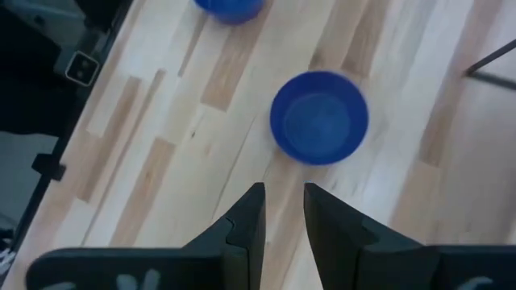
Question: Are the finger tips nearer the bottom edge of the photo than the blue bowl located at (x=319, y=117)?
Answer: Yes.

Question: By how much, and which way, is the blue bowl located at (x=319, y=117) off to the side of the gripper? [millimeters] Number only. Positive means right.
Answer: +73

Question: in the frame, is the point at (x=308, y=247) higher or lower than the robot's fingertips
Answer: Lower.

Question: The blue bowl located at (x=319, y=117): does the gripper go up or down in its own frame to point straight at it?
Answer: down

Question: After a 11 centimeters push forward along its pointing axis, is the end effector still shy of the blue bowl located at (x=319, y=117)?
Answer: Yes.

